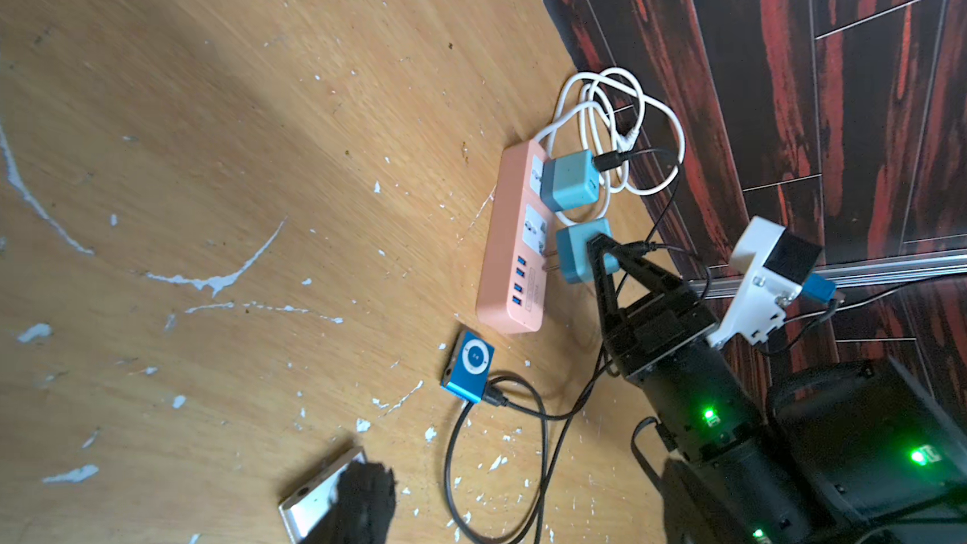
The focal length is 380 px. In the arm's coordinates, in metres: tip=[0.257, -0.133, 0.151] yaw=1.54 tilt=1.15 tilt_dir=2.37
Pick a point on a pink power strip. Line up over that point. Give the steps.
Pink power strip: pixel (515, 275)
Spot straight below the gripper: (254, 434)
Gap right in the picture ~ 0.153 m
Gap up in the picture ~ 0.094 m
Picture right, in the arm's axes = (cos(yaw), sin(yaw)) = (cos(1.54), sin(1.54)) = (0.031, 1.000)
Picture up, in the arm's axes = (-sin(yaw), cos(yaw)) = (-1.000, 0.031)
Move = gap right * picture right + gap up * picture up = 0.153 * (0.031, 1.000) + 0.094 * (-1.000, 0.031) = (-0.089, 0.156) m
Target = tip + move = (0.257, -0.133) + (-0.089, 0.156) = (0.168, 0.023) m
Distance to move = sqrt((-0.089)**2 + 0.156**2) = 0.180 m
Lined up before moving (within 0.02 m)? 0.180 >= 0.02, so no
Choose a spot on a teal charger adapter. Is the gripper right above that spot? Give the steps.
Teal charger adapter: pixel (572, 178)
Spot straight below the gripper: (254, 434)
Gap right in the picture ~ 0.190 m
Gap up in the picture ~ 0.178 m
Picture right, in the arm's axes = (cos(yaw), sin(yaw)) = (cos(1.54), sin(1.54)) = (0.031, 1.000)
Picture up, in the arm's axes = (-sin(yaw), cos(yaw)) = (-1.000, 0.031)
Move = gap right * picture right + gap up * picture up = 0.190 * (0.031, 1.000) + 0.178 * (-1.000, 0.031) = (-0.172, 0.196) m
Target = tip + move = (0.257, -0.133) + (-0.172, 0.196) = (0.085, 0.063) m
Distance to move = sqrt((-0.172)**2 + 0.196**2) = 0.261 m
Lined up (within 0.02 m)? 0.261 >= 0.02, so no
